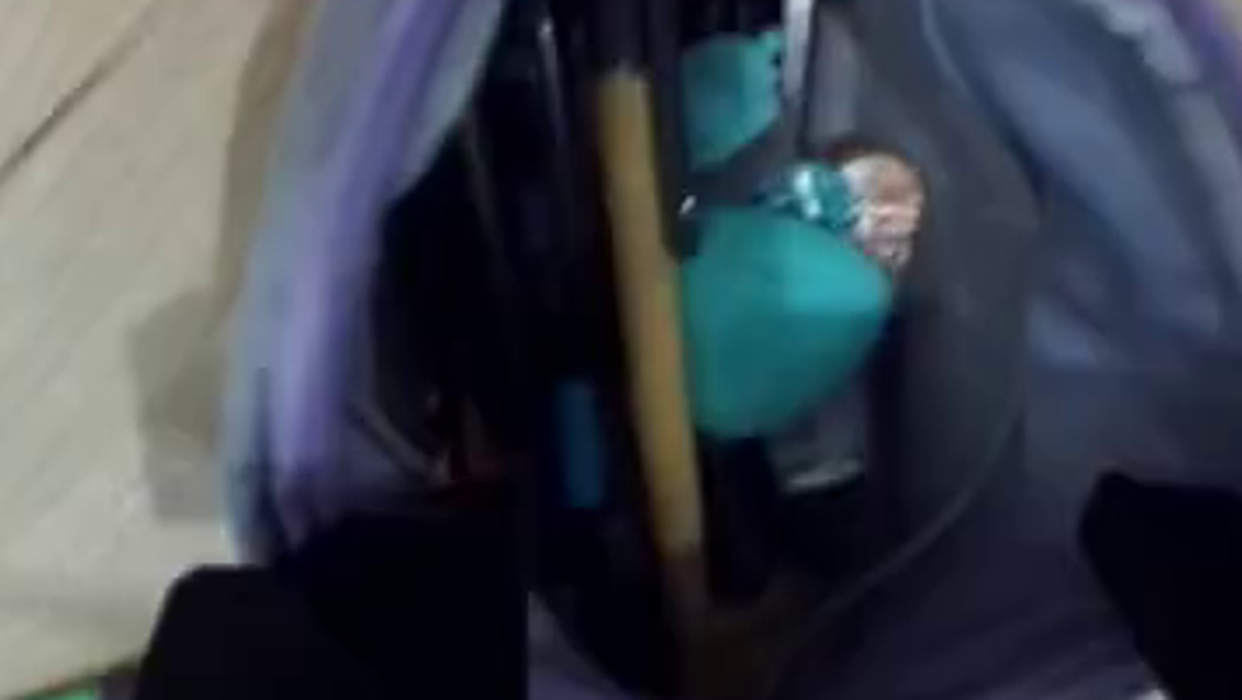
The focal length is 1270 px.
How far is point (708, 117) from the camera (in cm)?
21.7
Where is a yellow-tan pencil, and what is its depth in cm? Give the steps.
Pixel: (645, 337)
Endpoints: (621, 68), (685, 613)
Size in the image = √((685 - 621)² + (613 - 68)²) = 549 px
Actual size ≈ 9.6 cm
Distance = focal length × actual size / size in the image = 1270 × 9.6 / 549 = 22.2 cm
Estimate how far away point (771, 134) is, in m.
0.22
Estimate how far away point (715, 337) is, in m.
0.22
